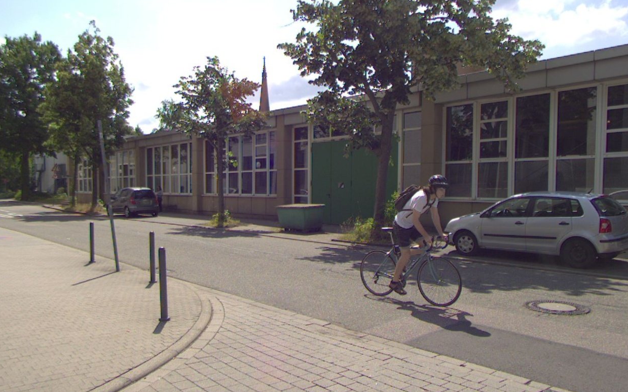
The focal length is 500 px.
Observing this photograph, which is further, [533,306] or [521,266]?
[521,266]

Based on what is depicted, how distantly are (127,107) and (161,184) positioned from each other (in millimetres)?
5161

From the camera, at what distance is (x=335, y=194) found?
20932mm

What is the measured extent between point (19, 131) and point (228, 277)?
175 ft

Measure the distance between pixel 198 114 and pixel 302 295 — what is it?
46.6 ft

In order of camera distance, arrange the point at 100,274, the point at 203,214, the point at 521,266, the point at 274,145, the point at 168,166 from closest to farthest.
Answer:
the point at 100,274
the point at 521,266
the point at 274,145
the point at 203,214
the point at 168,166

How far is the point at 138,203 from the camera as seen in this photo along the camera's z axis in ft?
86.8

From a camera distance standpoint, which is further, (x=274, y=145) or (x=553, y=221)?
(x=274, y=145)

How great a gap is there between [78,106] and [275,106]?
595 inches

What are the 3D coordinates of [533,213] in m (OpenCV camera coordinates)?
(4.64, 0.37, 11.01)

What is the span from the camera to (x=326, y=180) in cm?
2129

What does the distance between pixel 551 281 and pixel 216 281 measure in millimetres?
5611

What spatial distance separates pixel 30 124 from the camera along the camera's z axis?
51.7m

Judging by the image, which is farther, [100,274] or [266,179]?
[266,179]

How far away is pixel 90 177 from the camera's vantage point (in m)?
31.6

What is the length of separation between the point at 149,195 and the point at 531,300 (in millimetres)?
23204

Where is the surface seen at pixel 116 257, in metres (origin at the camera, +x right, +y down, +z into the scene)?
(-4.47, 1.33, 10.92)

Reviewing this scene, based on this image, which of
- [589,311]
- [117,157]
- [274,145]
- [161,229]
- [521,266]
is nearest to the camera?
[589,311]

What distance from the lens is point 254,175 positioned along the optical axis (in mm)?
24921

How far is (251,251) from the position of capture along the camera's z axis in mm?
11743

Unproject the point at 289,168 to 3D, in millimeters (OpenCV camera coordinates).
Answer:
(-1185, -1208, 22896)

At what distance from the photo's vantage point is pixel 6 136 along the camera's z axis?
174 feet

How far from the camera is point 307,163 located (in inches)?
870
